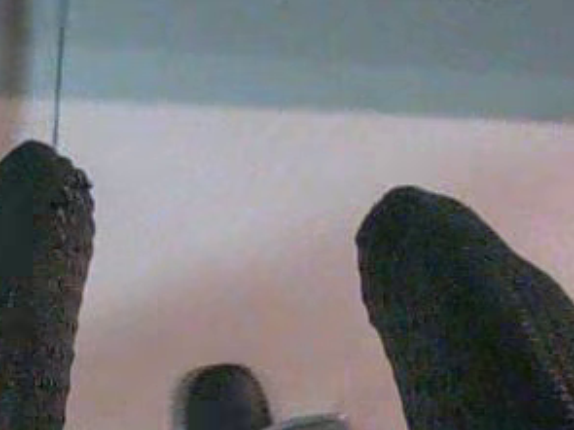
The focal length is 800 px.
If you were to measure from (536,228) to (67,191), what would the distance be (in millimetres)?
630

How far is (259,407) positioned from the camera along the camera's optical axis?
0.59 metres

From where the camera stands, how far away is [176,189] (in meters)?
0.63

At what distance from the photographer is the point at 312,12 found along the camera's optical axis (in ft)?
2.19

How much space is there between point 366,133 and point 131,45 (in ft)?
0.68

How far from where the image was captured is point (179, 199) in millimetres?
630

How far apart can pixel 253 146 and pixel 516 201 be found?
220mm

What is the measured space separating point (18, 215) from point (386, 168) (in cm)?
59.0

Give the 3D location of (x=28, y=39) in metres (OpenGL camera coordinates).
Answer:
(-0.212, 0.144, -0.620)

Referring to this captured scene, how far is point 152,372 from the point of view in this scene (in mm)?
610

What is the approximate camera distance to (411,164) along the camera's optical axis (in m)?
0.67

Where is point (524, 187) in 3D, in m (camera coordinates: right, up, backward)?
(0.191, 0.022, -0.681)

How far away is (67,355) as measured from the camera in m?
0.09

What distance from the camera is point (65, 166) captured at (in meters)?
0.09

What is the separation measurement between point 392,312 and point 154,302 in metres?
0.53

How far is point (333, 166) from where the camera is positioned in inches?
25.74

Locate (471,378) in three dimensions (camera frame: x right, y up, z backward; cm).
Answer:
(1.7, -1.6, -7.9)
